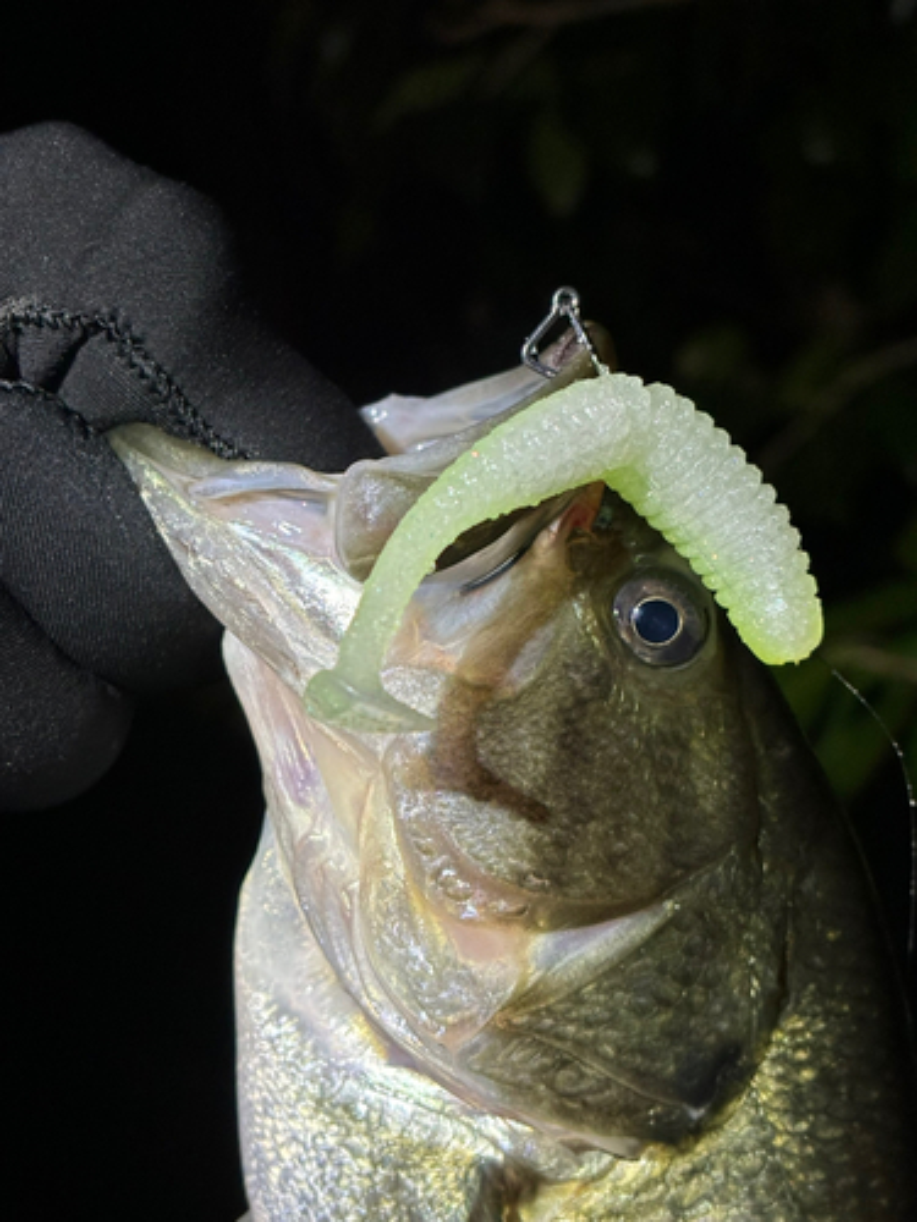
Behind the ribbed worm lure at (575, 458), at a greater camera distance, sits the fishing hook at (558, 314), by 4.1 cm.
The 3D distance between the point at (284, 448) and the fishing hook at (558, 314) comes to 5.6 cm.
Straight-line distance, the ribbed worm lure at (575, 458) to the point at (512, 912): 7.5 cm.
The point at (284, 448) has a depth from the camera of 31.4 cm.
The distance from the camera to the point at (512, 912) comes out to 28.0 cm.
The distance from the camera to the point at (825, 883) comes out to 30.1 cm.
